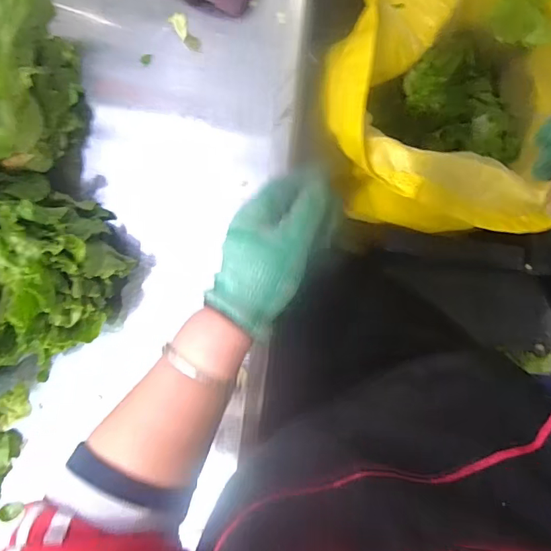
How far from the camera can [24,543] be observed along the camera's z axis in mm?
275

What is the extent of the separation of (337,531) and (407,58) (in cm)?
61.7

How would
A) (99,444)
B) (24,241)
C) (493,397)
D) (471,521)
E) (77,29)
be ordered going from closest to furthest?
1. (471,521)
2. (493,397)
3. (99,444)
4. (24,241)
5. (77,29)

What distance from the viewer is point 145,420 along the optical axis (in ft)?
1.006

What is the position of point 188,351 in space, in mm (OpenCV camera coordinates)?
(-56, 48, 313)

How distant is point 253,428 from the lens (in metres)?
0.456

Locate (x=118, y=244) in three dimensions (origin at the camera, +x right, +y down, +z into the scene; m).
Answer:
(-0.164, -0.034, 0.499)

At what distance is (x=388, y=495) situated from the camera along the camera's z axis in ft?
0.773

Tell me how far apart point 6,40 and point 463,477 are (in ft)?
1.663

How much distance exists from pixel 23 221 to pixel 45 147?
119mm

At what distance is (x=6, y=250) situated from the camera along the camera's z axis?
40.0cm

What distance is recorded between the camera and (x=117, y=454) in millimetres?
304

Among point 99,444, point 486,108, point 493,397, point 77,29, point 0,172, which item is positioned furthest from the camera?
point 486,108

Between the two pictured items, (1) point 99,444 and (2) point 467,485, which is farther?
(1) point 99,444

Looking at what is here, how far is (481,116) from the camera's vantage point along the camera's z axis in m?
0.791

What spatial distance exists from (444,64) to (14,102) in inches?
24.66

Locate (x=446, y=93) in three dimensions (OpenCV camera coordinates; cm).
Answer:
(28.5, -30.3, 75.6)

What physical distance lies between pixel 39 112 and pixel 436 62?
0.598 meters

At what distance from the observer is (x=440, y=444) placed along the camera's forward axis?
9.84 inches

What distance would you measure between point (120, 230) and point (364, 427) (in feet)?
1.101

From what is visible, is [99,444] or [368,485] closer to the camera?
[368,485]

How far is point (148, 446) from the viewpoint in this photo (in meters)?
0.301

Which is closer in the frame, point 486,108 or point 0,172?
point 0,172
